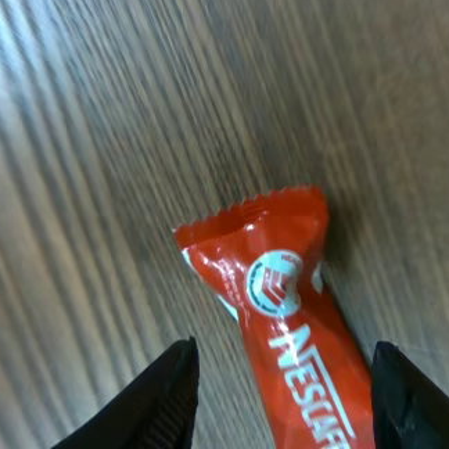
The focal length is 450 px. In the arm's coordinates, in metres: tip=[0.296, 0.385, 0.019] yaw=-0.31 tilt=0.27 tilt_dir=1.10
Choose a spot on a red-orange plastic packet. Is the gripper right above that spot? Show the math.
Red-orange plastic packet: at (252, 248)
Where the gripper would land: (281, 349)
Gap right in the image ≈ -0.007 m
Gap up in the image ≈ 0.024 m
Image right, in the arm's axes = (cos(yaw), sin(yaw)) = (cos(-0.31), sin(-0.31)) = (0.952, -0.305)
Image up, in the arm's axes = (-sin(yaw), cos(yaw)) = (0.305, 0.952)
Move = gap right * image right + gap up * image up = -0.007 * (0.952, -0.305) + 0.024 * (0.305, 0.952) = (0.001, 0.025) m
Target = tip + move = (0.296, 0.385) + (0.001, 0.025) = (0.297, 0.410) m
Length of the move = sqrt(0.001^2 + 0.025^2) = 0.025 m
Lined up (within 0.02 m)? 0.025 >= 0.02, so no
